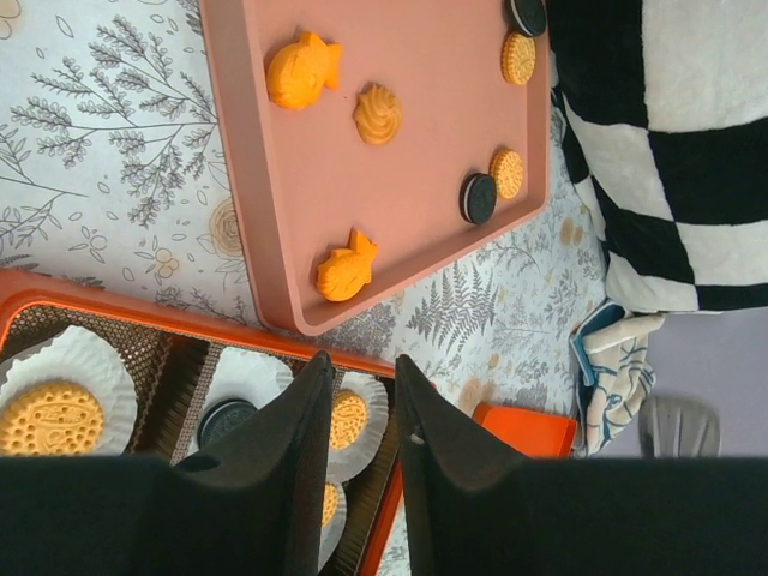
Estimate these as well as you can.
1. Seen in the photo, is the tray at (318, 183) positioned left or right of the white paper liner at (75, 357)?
right
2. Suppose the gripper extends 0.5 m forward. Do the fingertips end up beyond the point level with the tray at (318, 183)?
yes
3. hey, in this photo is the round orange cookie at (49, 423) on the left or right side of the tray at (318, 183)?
left
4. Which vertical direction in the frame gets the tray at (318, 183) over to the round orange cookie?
down
